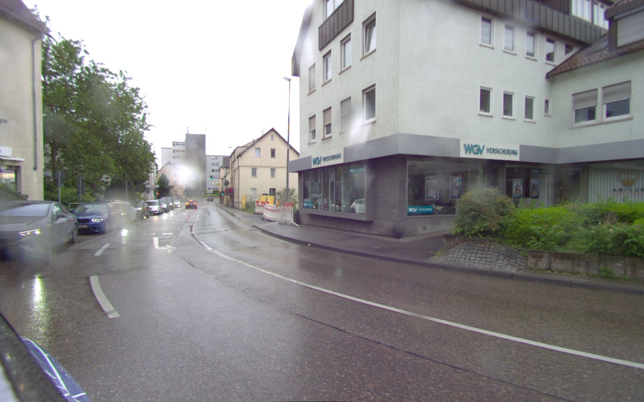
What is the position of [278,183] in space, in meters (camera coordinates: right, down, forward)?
(-5.76, -2.42, 49.85)

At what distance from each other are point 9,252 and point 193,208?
1886 inches

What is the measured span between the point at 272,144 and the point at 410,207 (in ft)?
130

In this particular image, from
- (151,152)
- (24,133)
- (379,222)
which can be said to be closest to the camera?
(379,222)

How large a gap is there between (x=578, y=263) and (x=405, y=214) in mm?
5736

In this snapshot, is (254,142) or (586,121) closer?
(586,121)

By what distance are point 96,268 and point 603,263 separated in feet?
34.8

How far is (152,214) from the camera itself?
34594 mm

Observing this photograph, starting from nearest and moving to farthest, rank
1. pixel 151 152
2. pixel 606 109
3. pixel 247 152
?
pixel 606 109 → pixel 151 152 → pixel 247 152

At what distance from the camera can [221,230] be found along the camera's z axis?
18666mm

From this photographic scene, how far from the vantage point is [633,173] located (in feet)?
43.2

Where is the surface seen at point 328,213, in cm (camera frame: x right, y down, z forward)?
(57, 62, 1615)

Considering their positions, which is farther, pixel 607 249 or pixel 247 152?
pixel 247 152

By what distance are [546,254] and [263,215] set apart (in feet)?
92.9

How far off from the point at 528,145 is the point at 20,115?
2720 cm

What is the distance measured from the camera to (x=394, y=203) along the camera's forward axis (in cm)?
1214

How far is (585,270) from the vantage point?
6.68 metres

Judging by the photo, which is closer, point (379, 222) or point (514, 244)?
point (514, 244)

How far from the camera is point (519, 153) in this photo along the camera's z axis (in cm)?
1344

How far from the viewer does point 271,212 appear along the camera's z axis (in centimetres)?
2693

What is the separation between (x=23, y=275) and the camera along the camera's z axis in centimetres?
675

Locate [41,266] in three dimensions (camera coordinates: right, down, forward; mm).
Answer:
(-6410, 1514, 7796)

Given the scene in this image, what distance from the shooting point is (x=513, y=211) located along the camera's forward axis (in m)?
8.23
